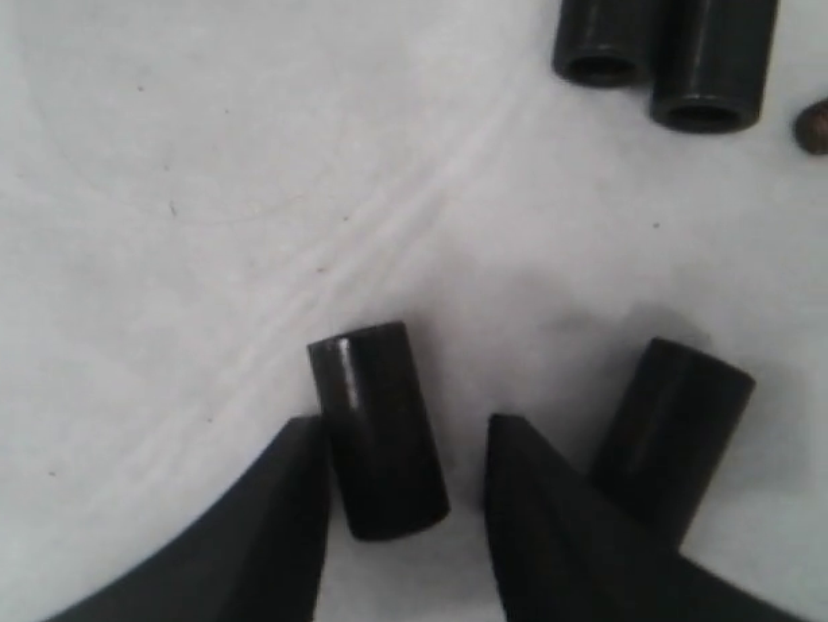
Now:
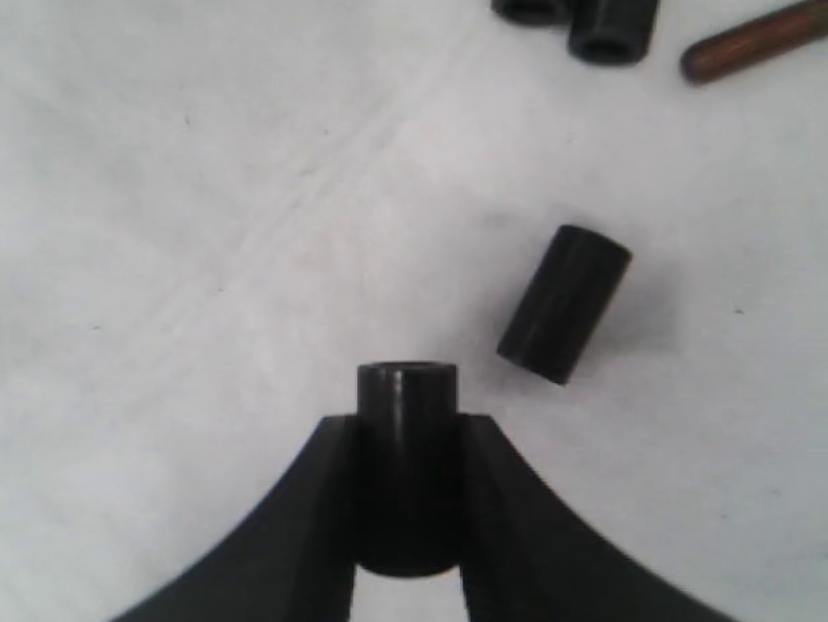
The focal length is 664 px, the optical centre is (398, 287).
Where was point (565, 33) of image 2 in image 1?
[646, 95]
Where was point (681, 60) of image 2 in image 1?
[795, 124]
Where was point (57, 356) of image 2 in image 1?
[2, 508]
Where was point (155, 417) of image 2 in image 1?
hidden
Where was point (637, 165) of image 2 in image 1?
[742, 255]
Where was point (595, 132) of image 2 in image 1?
[687, 215]
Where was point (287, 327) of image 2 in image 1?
hidden
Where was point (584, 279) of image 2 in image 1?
[694, 416]
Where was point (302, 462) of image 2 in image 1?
on the gripper
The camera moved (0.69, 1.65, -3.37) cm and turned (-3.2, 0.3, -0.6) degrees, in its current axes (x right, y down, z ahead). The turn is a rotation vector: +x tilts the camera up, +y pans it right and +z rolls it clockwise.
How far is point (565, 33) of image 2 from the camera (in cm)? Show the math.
Same point in image 1: (646, 95)
Lens distortion: small
Without the rotation = (646, 95) rotated by (3.2, -0.3, 0.6) degrees = (649, 57)
Disparity in x = 649 - 565 = 84 px
Pixels from centre = 649 - 398 = 251 px
Depth = (focal length * move right - pixels from centre * move ahead) / disparity = (664 * 0.69 - 251 * (-3.37)) / 84 = (458.16 - (-845.87)) / 84 = 1304.03 / 84 = 15.5 cm
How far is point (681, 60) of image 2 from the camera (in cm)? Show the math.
Same point in image 1: (795, 124)
Lens distortion: small
Without the rotation = (795, 124) rotated by (3.2, -0.3, 0.6) degrees = (798, 89)
Disparity in x = 798 - 681 = 117 px
Pixels from centre = 798 - 398 = 400 px
Depth = (focal length * move right - pixels from centre * move ahead) / disparity = (664 * 0.69 - 400 * (-3.37)) / 117 = (458.16 - (-1348)) / 117 = 1806.16 / 117 = 15.4 cm
